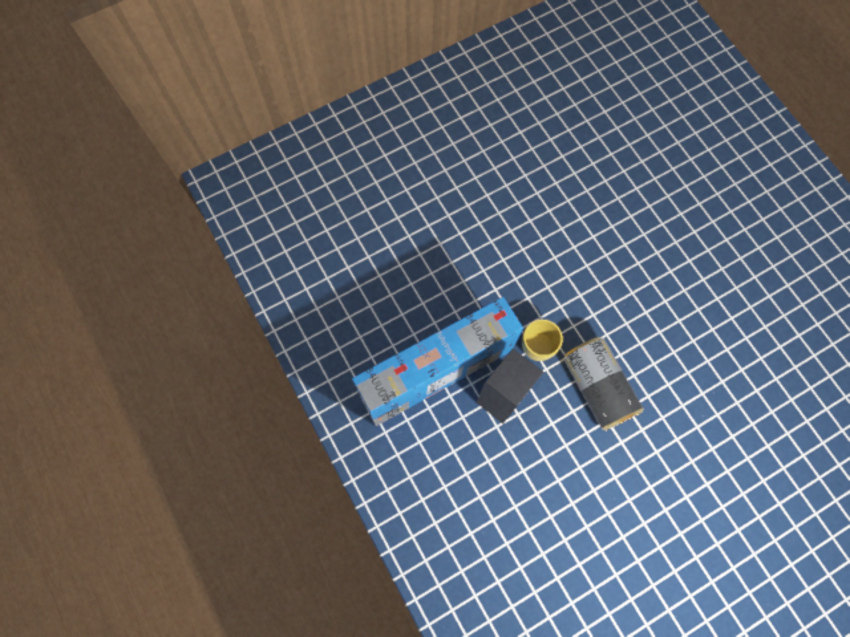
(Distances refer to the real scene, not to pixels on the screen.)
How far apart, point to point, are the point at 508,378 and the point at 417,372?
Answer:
About 11.9 centimeters
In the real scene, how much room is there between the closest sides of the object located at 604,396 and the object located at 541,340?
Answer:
About 1.3 centimeters
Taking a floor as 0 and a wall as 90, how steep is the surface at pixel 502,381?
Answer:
About 0 degrees
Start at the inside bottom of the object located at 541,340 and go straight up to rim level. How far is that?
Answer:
About 4.6 centimeters
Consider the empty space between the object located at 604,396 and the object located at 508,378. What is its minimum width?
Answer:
About 6.7 centimeters
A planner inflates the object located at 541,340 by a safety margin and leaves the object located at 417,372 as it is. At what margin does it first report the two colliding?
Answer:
About 1.2 centimeters
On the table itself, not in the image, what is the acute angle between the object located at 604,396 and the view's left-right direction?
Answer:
About 65 degrees
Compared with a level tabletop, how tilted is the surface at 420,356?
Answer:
About 0 degrees
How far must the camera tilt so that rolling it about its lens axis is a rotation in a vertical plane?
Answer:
About 73 degrees
